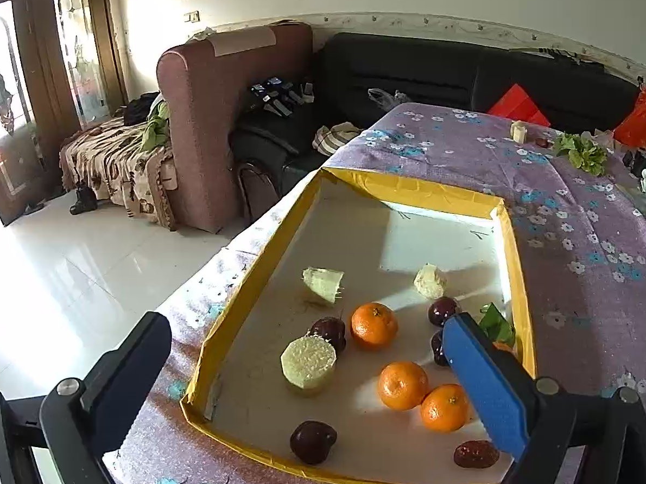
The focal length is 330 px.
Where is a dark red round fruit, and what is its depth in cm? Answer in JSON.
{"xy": [332, 329], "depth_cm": 24.2}
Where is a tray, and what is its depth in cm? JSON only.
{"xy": [374, 227], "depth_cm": 37.5}
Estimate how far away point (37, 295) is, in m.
1.311
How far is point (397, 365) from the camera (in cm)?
20.6
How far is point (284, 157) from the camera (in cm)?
135.9
